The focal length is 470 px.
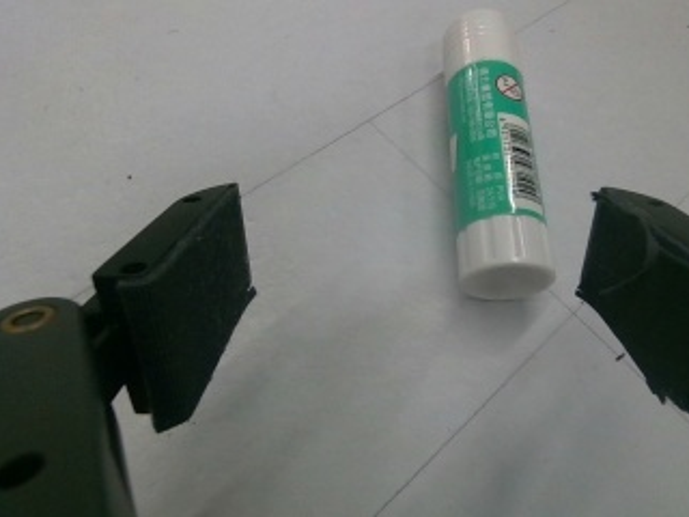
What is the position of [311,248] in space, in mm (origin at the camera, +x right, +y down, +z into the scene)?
(-10, -3, 141)

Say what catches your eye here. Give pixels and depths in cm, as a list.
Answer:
- glue stick (494,162): 12.5 cm

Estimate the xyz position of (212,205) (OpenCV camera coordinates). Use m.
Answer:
(-0.026, -0.010, 0.094)

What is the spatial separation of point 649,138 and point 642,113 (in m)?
0.01

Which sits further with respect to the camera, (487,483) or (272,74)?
(272,74)

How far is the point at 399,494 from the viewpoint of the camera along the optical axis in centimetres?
11.1

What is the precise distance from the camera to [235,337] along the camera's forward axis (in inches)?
5.07

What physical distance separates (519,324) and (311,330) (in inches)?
2.34

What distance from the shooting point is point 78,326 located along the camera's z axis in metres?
0.07

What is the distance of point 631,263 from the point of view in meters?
0.08

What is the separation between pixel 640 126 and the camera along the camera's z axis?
0.538 feet

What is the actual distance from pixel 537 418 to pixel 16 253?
15.1 centimetres

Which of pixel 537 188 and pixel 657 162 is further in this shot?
pixel 657 162

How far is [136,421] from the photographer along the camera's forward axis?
119 mm

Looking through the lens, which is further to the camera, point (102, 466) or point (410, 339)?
point (410, 339)

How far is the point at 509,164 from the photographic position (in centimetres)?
12.4

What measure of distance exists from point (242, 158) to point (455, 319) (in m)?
0.09

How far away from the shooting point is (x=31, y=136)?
0.16 metres
